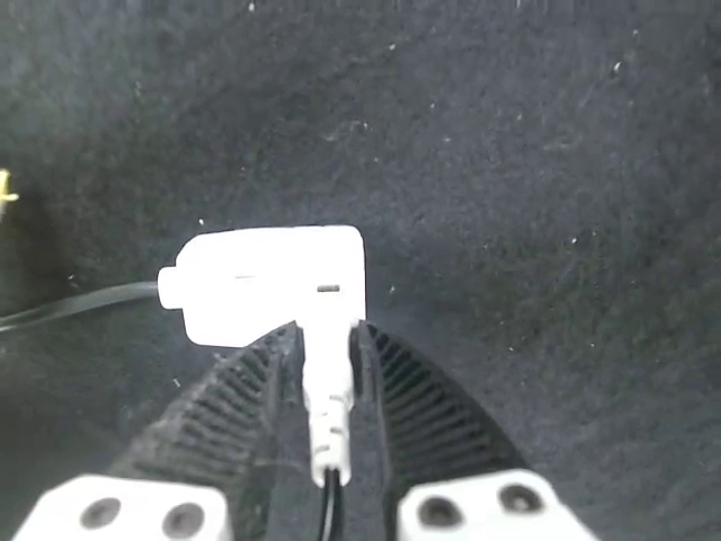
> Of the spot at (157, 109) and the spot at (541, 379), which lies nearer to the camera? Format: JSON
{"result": "spot at (157, 109)"}
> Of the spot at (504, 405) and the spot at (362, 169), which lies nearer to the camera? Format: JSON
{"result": "spot at (362, 169)"}
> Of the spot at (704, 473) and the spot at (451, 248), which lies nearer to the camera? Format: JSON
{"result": "spot at (451, 248)"}
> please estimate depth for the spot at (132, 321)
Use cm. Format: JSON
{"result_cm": 14.1}
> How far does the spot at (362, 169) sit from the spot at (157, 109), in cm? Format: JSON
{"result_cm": 4.8}
